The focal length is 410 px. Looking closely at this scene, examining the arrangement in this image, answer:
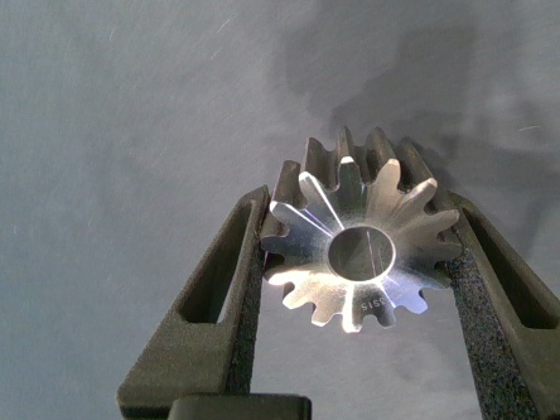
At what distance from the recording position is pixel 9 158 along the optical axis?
0.674ft

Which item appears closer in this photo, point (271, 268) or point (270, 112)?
point (271, 268)

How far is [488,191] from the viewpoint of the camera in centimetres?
15.6

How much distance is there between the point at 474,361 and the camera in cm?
8.6

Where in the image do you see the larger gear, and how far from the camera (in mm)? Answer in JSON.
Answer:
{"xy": [356, 252], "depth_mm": 102}

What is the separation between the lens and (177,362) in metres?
0.070

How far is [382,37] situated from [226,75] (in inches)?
2.35

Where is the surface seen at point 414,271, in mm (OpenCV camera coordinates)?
(34, 16, 100)

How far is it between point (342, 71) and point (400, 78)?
21 mm

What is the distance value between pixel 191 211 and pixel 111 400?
18.0cm

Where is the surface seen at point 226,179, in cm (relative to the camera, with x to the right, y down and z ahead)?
(-2.3, -1.3, 18.2)

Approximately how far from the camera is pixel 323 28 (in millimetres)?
142

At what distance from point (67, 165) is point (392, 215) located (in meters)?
0.164

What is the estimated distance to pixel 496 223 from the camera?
6.37 inches

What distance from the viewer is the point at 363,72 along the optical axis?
0.477 feet

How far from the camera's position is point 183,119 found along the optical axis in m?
0.172

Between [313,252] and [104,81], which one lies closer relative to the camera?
[313,252]

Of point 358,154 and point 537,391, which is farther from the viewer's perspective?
point 358,154
